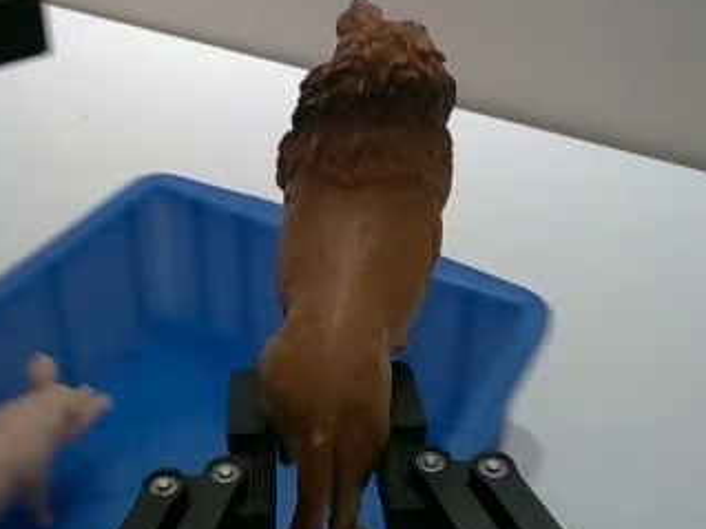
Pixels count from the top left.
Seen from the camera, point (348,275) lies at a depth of 6 inches.
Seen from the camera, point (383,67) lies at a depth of 6 inches.
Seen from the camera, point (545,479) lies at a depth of 13 inches.
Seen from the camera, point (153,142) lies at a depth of 21 inches.
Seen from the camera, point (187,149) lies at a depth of 20 inches.
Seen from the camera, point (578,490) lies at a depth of 13 inches.
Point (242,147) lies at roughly 21 inches from the camera.
